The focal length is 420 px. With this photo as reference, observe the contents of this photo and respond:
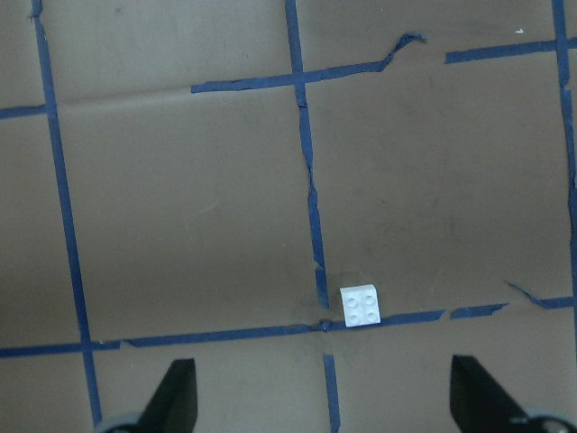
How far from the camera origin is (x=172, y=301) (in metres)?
0.410

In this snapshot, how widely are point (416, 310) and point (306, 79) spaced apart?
24.1cm

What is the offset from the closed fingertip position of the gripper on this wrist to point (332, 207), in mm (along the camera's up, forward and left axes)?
(66, 236, -28)

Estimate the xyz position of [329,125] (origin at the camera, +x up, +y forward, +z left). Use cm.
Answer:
(8.5, 39.1, -3.6)

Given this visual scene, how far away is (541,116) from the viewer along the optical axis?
0.382 metres

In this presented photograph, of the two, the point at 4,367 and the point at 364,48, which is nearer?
the point at 364,48

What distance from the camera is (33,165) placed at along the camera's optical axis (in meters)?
0.407

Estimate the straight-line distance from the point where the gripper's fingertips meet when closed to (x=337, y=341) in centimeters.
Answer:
25.5

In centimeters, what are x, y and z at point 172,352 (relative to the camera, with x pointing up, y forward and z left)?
(-13.4, 41.4, 11.6)

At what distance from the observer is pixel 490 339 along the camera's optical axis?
0.398 meters

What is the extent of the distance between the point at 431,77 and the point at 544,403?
0.329m

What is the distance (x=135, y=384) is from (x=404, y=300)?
0.910 ft

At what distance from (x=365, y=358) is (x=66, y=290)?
0.989 ft

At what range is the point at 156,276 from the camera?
0.409 meters

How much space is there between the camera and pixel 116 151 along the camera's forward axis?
402 mm

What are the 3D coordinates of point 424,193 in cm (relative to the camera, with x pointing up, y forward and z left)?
(2.2, 39.2, -12.5)

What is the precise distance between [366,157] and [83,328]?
325 millimetres

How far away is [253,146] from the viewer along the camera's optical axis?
15.58 inches

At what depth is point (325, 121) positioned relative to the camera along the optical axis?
0.391m

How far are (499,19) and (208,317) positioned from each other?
387 millimetres

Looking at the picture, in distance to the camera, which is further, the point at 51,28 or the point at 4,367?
the point at 4,367

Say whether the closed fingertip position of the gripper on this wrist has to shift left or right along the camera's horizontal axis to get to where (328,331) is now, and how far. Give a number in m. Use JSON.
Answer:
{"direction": "right", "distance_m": 0.025}

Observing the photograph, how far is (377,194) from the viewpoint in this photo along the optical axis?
394 mm

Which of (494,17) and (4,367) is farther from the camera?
(4,367)

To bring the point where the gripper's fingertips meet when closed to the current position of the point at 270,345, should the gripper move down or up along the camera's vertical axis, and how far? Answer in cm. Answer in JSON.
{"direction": "down", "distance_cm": 6.8}
